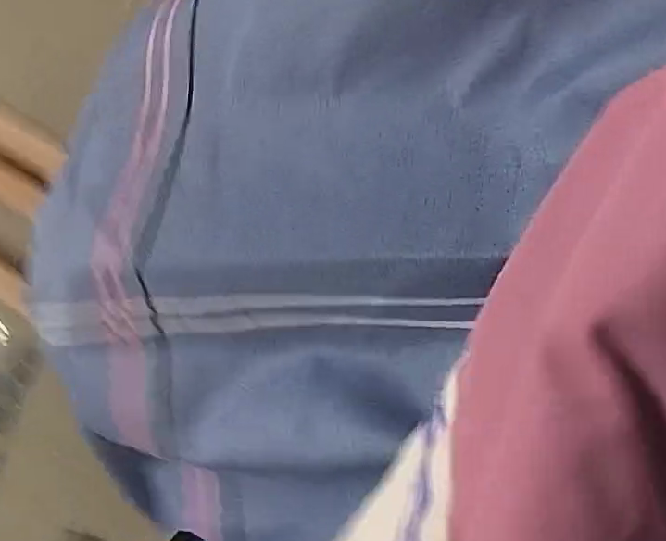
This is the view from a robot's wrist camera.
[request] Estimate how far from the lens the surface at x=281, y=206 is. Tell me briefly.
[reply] Roughly 12.4in from the viewpoint.
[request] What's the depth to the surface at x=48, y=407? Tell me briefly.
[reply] 31.8in or so.
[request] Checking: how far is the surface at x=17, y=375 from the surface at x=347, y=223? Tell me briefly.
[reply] 29.4in or so.
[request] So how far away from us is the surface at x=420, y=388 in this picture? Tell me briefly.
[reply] Estimated at 10.9in.
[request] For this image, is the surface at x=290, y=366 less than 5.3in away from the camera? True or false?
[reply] false
